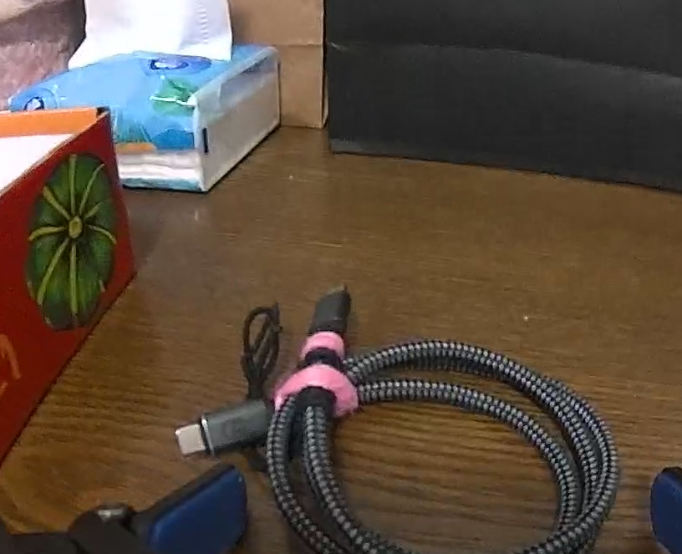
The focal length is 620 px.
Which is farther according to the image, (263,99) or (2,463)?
(263,99)

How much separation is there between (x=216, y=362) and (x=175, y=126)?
0.468 ft

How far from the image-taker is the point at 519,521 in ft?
0.48

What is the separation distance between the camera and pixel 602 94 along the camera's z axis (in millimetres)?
292

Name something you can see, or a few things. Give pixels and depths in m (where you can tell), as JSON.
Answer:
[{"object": "tissue pack", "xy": [173, 105], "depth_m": 0.293}, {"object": "pink tie", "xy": [328, 381]}]

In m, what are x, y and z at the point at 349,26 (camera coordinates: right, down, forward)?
(0.001, -0.134, 0.316)

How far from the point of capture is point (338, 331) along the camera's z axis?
0.19m

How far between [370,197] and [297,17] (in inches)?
5.68

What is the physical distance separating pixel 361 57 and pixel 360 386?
20.3 cm

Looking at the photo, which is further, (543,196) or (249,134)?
(249,134)

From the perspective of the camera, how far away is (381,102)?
331 millimetres

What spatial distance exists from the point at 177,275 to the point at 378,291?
0.09 m

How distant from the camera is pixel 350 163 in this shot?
340 mm

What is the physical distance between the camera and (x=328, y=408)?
0.536 feet

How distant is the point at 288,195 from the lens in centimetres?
31.1

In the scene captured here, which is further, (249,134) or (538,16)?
(249,134)

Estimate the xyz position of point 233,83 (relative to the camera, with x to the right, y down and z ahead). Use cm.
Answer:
(-6.1, -10.4, 32.5)

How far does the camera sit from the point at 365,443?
0.17m
